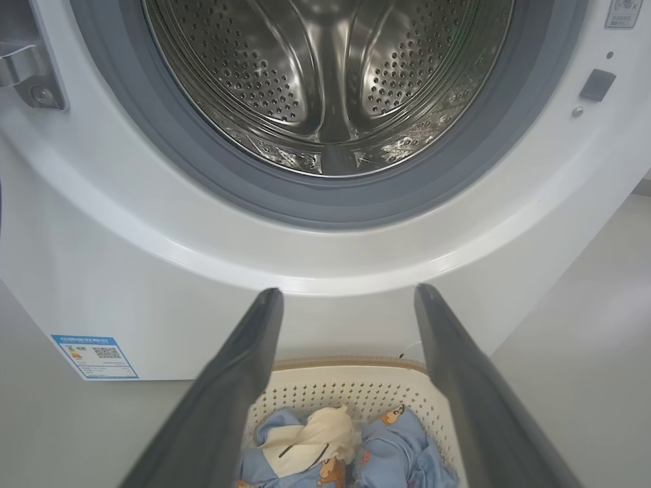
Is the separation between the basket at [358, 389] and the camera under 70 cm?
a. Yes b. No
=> a
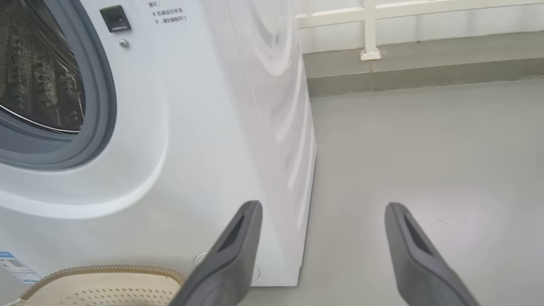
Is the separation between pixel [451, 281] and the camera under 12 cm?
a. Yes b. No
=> a
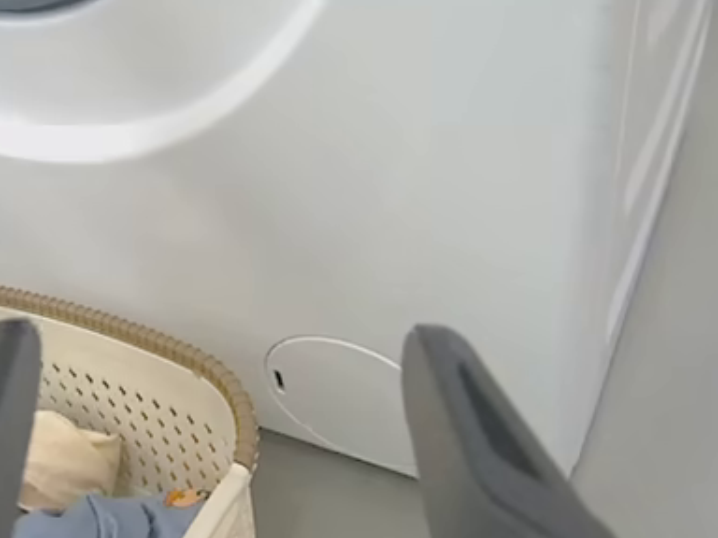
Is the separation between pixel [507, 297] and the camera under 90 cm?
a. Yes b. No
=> a
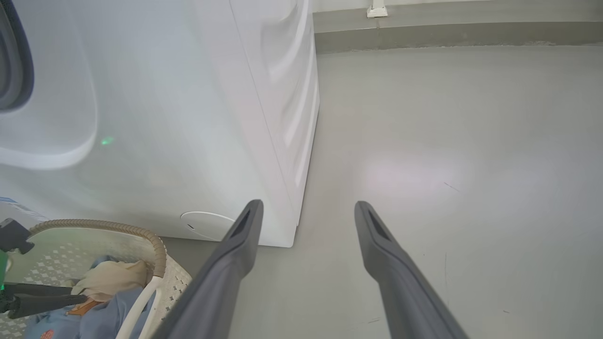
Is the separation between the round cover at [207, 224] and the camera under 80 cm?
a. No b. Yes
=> b
